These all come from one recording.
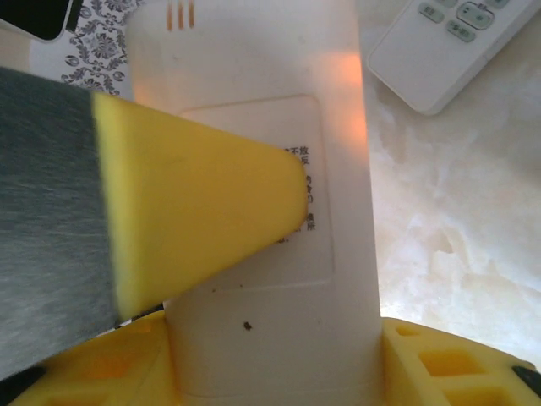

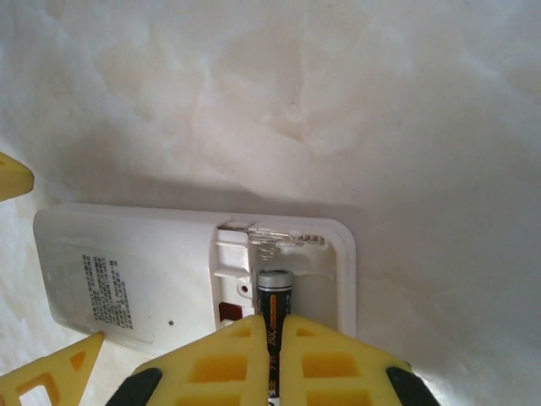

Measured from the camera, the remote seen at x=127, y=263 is one hundred eight millimetres away.
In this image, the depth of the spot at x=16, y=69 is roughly one hundred forty-five millimetres.
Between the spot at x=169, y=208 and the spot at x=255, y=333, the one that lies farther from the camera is the spot at x=169, y=208.
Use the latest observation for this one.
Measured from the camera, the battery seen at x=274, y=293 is ninety-three millimetres away.
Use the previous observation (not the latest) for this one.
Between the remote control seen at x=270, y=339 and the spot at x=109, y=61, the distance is four hundred sixty-five millimetres.
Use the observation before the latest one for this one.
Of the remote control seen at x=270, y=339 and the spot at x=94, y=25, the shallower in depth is the remote control seen at x=270, y=339.
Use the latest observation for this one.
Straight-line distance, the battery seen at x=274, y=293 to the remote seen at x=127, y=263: fifty millimetres.
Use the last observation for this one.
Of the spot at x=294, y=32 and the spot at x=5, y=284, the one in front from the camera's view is the spot at x=294, y=32.
